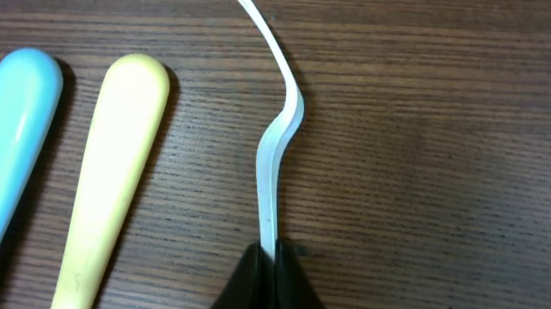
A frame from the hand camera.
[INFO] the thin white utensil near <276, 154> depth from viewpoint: 0.100 metres
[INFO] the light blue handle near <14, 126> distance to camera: 0.094 metres
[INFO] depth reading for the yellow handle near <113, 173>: 0.093 metres
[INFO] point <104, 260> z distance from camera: 0.097 metres
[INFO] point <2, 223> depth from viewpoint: 0.093 metres
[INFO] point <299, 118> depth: 0.101 metres
